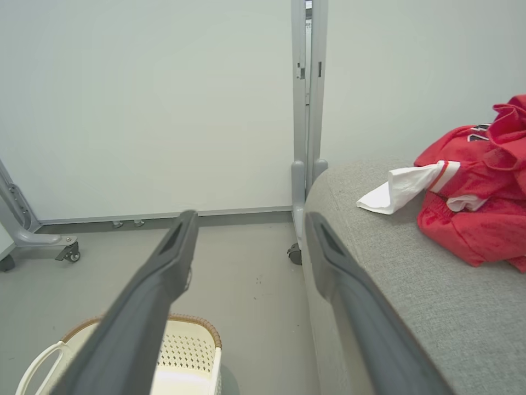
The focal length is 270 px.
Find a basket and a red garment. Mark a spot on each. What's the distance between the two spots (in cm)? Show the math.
Basket: at (187, 373), depth ≈ 52.4 cm
Red garment: at (525, 170), depth ≈ 22.4 cm
Offset across the image ≈ 51.2 cm
Depth offset = 52.4 − 22.4 = 30.0 cm
Straight-line distance = √(offset across the image² + depth offset²) = √(51.2² + 30.0²) = 59.3 cm
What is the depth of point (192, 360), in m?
0.519
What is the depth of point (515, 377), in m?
0.178
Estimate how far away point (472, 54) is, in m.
0.633
